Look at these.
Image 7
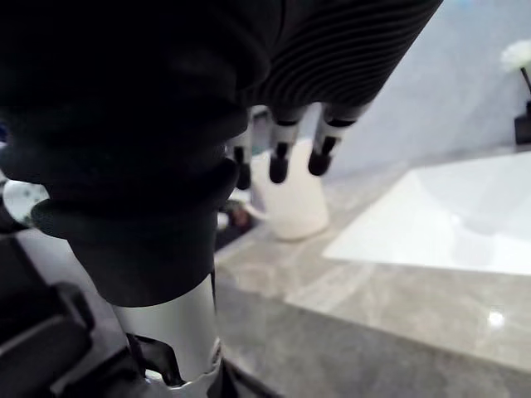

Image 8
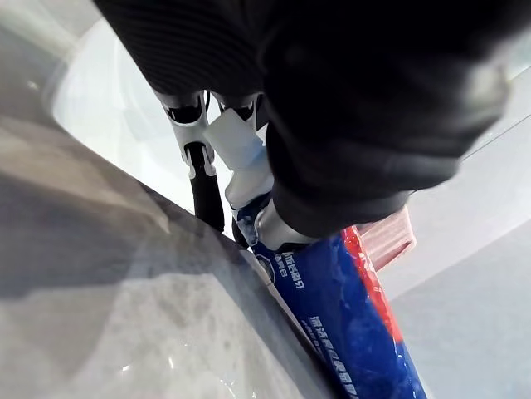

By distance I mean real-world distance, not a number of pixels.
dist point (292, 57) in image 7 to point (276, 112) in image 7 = 3.5 centimetres
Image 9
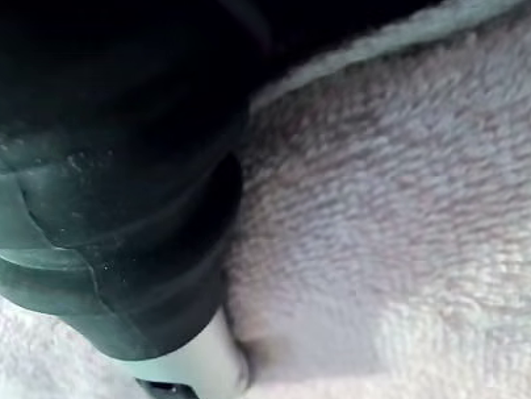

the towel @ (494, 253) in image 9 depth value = 7.4 centimetres
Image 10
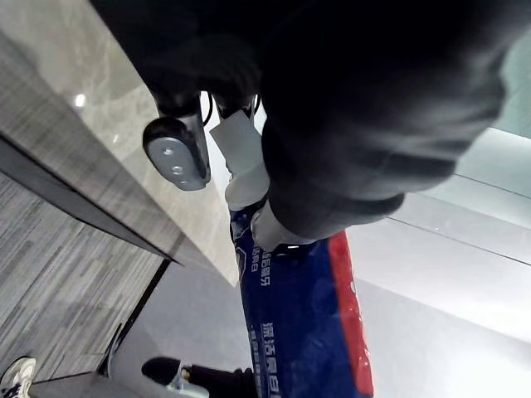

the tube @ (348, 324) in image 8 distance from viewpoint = 9.9 centimetres
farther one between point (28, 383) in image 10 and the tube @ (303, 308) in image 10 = point (28, 383) in image 10
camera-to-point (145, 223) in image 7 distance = 6.3 centimetres
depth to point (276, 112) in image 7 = 11.0 centimetres
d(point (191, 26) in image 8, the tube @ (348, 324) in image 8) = 10.9 centimetres
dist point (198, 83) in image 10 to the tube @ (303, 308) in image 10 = 7.7 centimetres
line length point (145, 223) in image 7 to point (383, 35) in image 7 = 8.1 centimetres
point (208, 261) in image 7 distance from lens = 8.3 centimetres
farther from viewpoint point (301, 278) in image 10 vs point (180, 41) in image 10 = point (301, 278) in image 10
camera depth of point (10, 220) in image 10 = 77.8 centimetres
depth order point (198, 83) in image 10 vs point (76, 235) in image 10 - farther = point (76, 235) in image 10
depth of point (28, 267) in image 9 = 6.3 centimetres
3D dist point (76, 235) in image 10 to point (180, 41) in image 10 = 126.0 centimetres
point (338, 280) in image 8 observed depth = 9.8 centimetres
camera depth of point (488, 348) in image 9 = 8.2 centimetres
